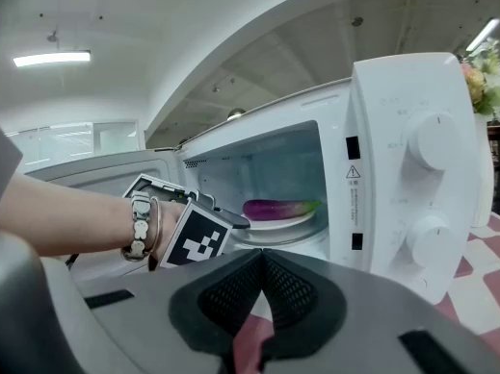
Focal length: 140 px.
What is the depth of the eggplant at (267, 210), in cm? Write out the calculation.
Actual size ≈ 15.4 cm
Edges: (243, 210), (313, 210)
Size in the image = 313 - 243 = 70 px
Depth = focal length * actual size / size in the image = 140 * 15.4 / 70 = 30.8 cm
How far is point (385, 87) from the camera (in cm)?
8.2
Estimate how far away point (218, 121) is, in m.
4.539
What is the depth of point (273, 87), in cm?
364.1
